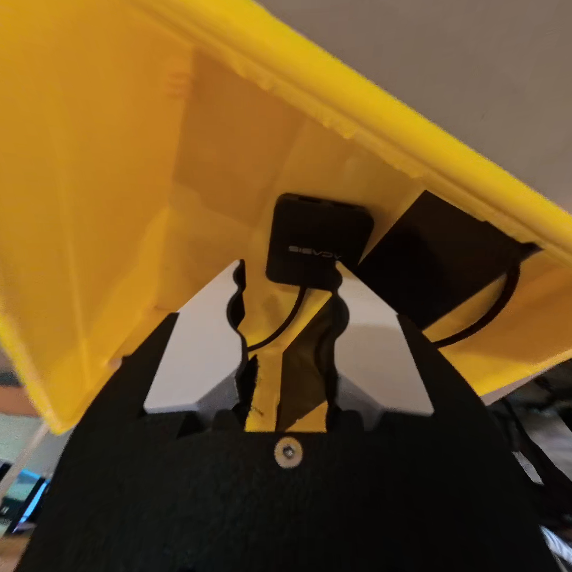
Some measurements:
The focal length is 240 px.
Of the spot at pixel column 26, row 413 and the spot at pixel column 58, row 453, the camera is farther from the spot at pixel column 58, row 453.
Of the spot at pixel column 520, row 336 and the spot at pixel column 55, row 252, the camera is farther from the spot at pixel column 520, row 336.
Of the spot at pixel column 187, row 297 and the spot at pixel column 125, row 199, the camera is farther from the spot at pixel column 187, row 297.
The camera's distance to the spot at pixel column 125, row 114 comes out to 8.6 cm.
